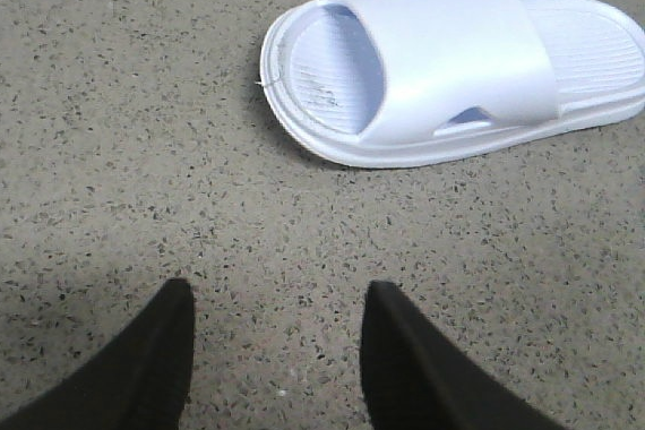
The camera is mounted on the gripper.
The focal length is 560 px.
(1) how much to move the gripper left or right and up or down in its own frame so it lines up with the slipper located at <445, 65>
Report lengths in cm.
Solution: Right: 7 centimeters / up: 3 centimeters.
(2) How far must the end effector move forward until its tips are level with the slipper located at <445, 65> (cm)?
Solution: Around 14 centimeters.
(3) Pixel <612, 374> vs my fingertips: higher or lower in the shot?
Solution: Lower.
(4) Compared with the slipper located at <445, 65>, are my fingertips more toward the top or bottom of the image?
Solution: Bottom.
